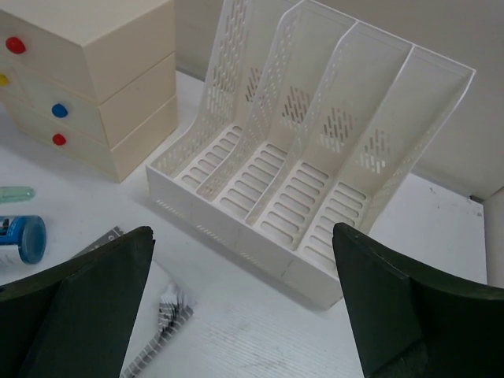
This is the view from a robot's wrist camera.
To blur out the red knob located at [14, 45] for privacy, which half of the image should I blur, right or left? Left.
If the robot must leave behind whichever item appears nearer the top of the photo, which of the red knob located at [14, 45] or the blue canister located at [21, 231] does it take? The blue canister.
